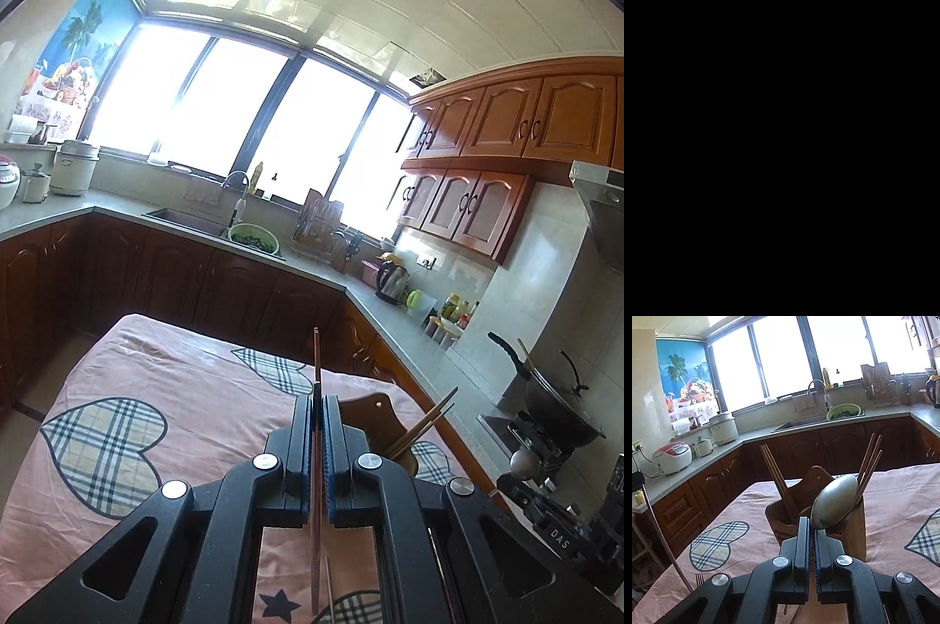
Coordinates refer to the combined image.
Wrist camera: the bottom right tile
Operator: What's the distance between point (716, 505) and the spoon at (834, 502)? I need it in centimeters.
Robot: The distance is about 144.1 cm.
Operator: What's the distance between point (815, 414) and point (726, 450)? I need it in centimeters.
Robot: The distance is about 97.6 cm.
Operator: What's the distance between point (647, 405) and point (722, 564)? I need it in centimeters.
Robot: The distance is about 171.0 cm.
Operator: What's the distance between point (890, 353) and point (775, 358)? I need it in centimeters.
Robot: The distance is about 132.8 cm.
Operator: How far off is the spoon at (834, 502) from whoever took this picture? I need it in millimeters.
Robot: It's 106 mm away.
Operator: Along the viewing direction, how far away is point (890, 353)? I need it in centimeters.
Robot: It's roughly 158.3 cm from the lens.
